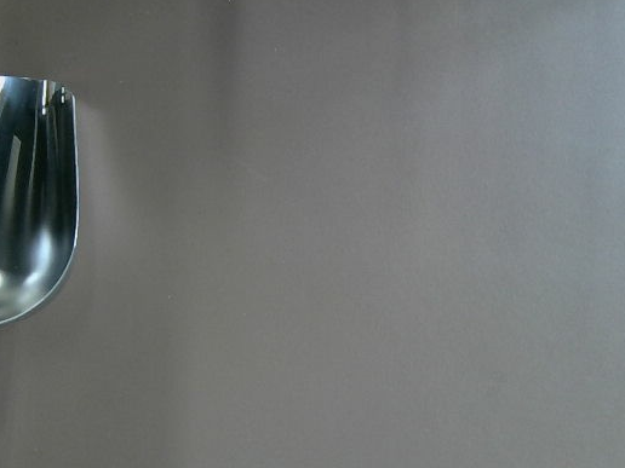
Q: How far is the spot at pixel <216, 22> from me, looking through this camera?
A: 13.3 inches
Q: How far is the spot at pixel <135, 143> from me, looking through this camera?
A: 13.1 inches
Q: How far is the spot at pixel <416, 212> from me, looking through this camera?
A: 13.7 inches
Q: How far is the spot at pixel <257, 402> from me, looking through this camera?
A: 13.4 inches
Q: How far is the spot at pixel <372, 30> from me, looking through this camera?
A: 13.6 inches
Q: How far is the spot at pixel <562, 369> from me, looking through this camera?
A: 14.0 inches
Q: Distance of the spot at pixel <512, 110> from camera < 20 inches? (Y/N)
A: Y
Q: dist the spot at pixel <216, 22> to the spot at pixel <416, 212>?
A: 6.6 inches
